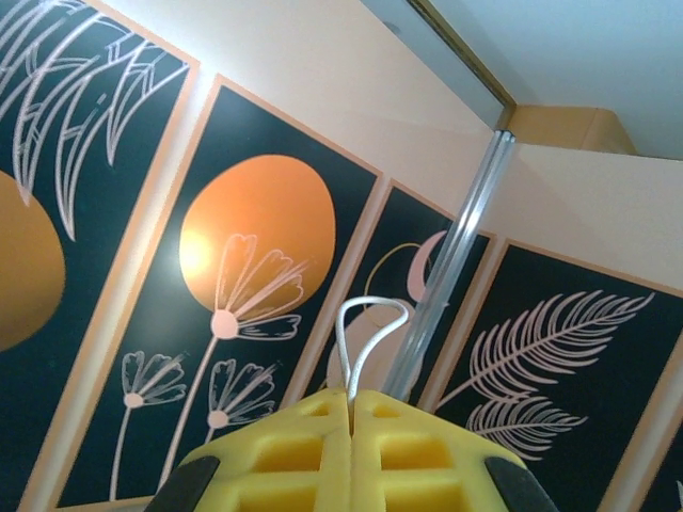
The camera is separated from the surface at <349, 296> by 784 mm.
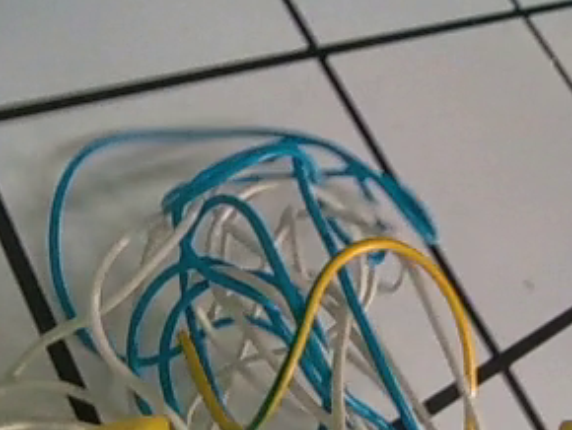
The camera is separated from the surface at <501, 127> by 245 mm.
